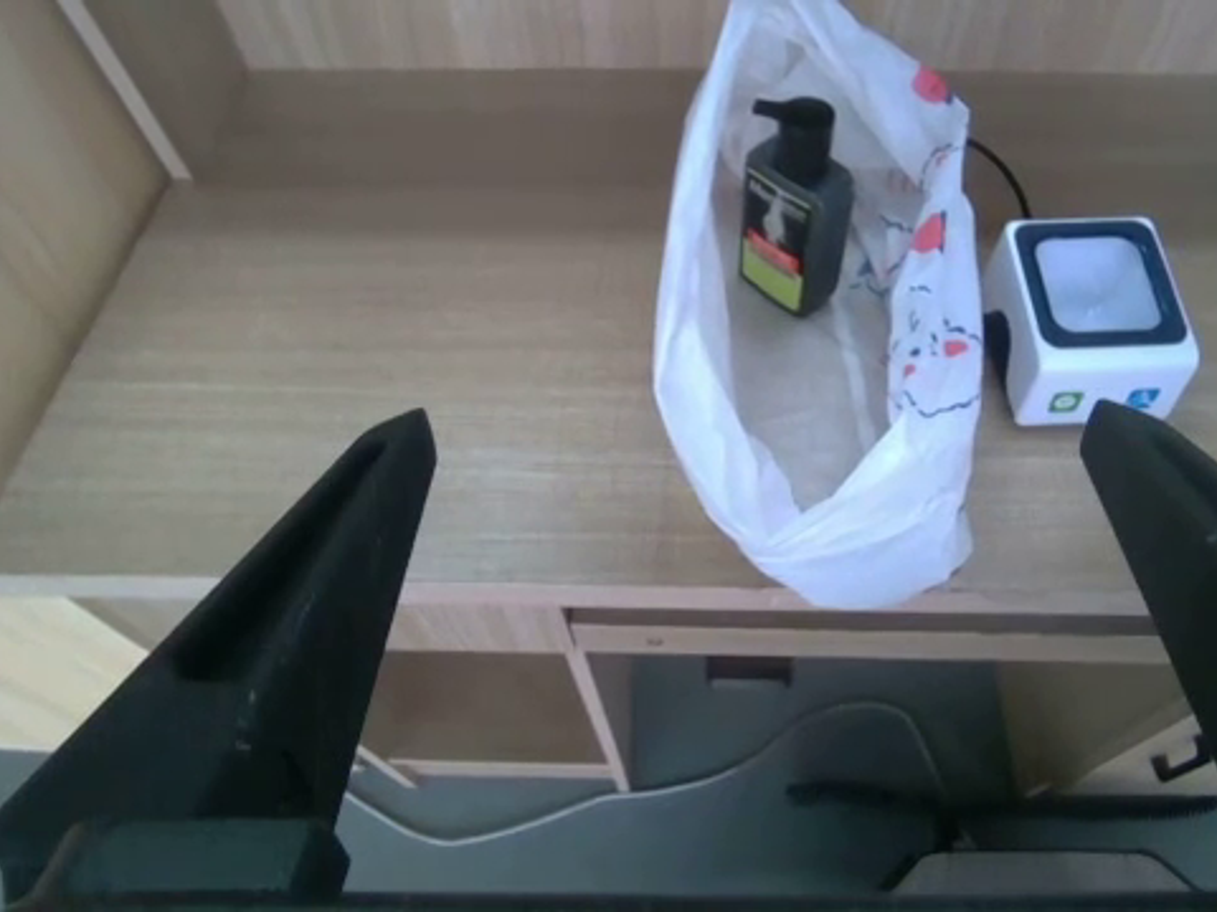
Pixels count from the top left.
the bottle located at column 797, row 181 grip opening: 6.2cm
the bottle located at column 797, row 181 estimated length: 13.2cm
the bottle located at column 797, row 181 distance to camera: 46.9cm
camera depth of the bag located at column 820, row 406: 50.6cm
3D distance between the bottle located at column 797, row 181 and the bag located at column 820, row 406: 13.2cm
